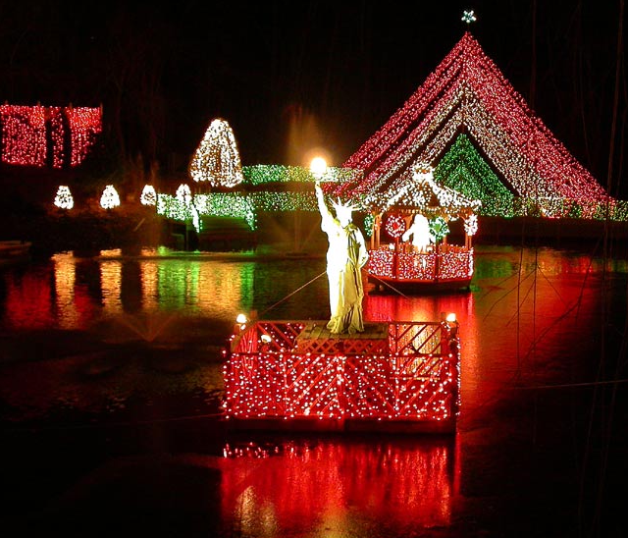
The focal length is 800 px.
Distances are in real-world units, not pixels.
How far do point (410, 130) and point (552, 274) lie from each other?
42.5ft

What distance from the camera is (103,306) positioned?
16066mm

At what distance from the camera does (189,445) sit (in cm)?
777

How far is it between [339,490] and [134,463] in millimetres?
1957

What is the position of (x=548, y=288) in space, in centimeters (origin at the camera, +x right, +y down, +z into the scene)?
(544, 44, 1848)

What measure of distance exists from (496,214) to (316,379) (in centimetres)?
2716

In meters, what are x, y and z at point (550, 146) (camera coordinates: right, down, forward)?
(8.34, -4.30, 28.00)

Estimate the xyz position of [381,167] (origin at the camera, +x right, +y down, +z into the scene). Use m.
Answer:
(2.57, -3.88, 30.38)

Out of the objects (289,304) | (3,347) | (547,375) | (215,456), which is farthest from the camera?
(289,304)

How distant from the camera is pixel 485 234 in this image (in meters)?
33.6

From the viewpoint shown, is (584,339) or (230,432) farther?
(584,339)

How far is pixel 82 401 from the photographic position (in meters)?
9.35

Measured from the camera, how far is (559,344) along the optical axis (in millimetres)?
12251

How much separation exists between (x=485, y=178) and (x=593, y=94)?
33.4 m

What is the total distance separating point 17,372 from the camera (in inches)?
422

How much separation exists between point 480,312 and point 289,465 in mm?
8970

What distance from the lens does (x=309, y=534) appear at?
5.79m

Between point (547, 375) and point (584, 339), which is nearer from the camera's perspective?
point (547, 375)

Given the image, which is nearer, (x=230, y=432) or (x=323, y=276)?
(x=230, y=432)

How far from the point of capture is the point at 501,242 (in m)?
31.4

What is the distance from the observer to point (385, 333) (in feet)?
32.1

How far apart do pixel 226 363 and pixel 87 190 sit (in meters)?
30.4

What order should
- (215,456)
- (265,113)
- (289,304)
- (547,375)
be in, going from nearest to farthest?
(215,456) < (547,375) < (289,304) < (265,113)
